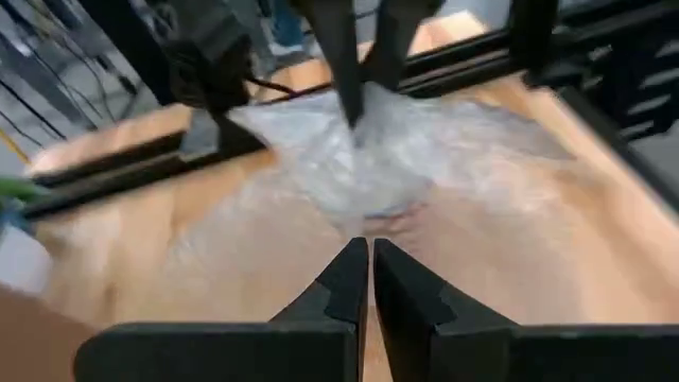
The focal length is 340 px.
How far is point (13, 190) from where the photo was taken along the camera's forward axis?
42.2 cm

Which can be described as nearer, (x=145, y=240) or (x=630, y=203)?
(x=630, y=203)

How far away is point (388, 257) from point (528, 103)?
1.256 ft

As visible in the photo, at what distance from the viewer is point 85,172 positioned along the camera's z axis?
0.51 m

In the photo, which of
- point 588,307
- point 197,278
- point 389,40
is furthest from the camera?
point 197,278

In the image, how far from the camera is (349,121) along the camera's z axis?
16.0 cm

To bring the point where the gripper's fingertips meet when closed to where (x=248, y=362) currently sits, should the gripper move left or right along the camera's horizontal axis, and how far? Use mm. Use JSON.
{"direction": "left", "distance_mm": 20}

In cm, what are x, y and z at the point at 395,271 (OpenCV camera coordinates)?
(1.2, 1.8, 8.0)

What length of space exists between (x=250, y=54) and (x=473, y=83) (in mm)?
270

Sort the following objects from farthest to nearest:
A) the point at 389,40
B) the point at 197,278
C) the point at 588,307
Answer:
the point at 197,278
the point at 588,307
the point at 389,40

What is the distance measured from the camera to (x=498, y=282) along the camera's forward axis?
0.28 metres

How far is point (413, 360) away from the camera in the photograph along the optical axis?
6.7 centimetres

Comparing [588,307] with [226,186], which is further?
[226,186]

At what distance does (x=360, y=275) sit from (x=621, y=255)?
0.957ft

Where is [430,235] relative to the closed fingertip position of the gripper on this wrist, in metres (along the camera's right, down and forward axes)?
(0.071, 0.018, 0.209)

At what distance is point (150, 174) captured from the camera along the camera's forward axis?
47.1 centimetres

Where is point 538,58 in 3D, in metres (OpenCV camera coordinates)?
(0.227, -0.157, 0.394)

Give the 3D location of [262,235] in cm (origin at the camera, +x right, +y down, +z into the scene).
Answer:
(-8.6, 4.4, 37.1)

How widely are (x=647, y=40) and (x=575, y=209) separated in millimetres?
252

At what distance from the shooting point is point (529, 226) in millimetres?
302

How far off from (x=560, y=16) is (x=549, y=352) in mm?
484

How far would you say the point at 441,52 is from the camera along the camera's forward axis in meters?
0.44

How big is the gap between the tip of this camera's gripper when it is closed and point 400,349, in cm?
3.8

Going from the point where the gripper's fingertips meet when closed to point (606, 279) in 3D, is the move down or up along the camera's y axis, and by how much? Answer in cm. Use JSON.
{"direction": "down", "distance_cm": 4.6}

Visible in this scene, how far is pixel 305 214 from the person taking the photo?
37.3 cm

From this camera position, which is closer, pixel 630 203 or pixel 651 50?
pixel 630 203

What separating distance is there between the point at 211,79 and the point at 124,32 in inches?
16.30
